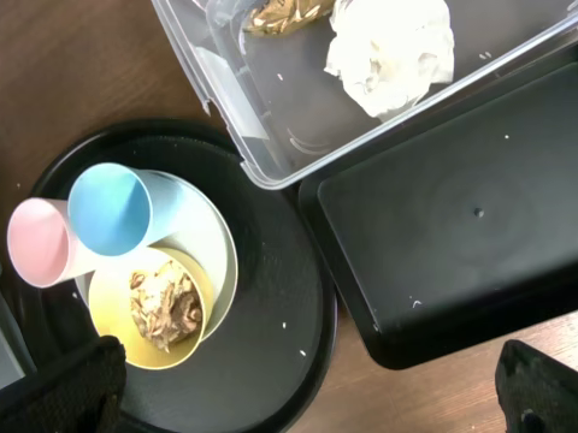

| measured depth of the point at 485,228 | 338 millimeters |
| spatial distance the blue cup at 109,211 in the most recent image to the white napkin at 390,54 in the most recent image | 271 millimeters |
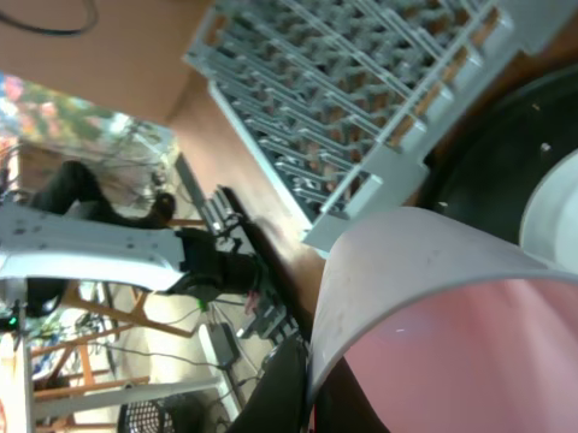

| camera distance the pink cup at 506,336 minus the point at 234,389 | -1655 millimeters |
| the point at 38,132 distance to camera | 2405 millimeters |
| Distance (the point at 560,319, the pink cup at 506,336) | 18 millimeters |
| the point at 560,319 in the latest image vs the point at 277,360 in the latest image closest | The point at 277,360 in the latest image |
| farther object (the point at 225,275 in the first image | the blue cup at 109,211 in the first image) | The point at 225,275 in the first image |
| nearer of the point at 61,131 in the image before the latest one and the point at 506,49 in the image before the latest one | The point at 506,49 in the image before the latest one |
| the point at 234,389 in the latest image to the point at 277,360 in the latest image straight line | 1867 millimeters |
